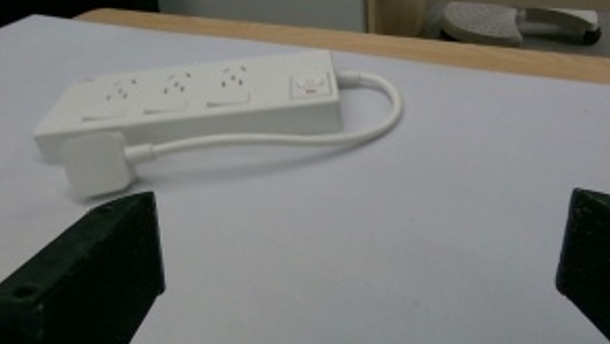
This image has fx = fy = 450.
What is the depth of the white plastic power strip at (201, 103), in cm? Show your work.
Real size ~ 21.1 cm
Edge pixels: (43, 121), (339, 89)
Size in pixels = sqrt((339 - 43)**2 + (121 - 89)**2) = 298 px
Distance = focal length * real size / size in pixels = 450 * 21.1 / 298 = 31.9 cm
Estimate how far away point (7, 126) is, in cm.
37.3
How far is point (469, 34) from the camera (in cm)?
175.5
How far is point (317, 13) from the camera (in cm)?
159.4
